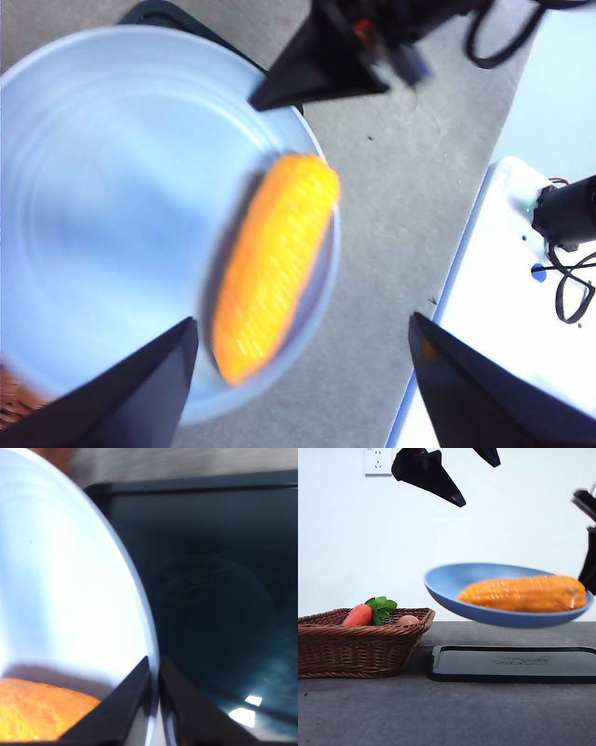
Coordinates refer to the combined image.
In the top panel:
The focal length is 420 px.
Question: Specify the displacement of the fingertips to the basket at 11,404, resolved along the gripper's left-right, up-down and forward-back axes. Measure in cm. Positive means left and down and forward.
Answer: 15.7, 9.7, 7.1

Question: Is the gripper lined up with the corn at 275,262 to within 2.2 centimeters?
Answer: no

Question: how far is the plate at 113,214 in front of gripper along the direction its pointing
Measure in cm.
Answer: 11.4

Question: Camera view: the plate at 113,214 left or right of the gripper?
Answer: left

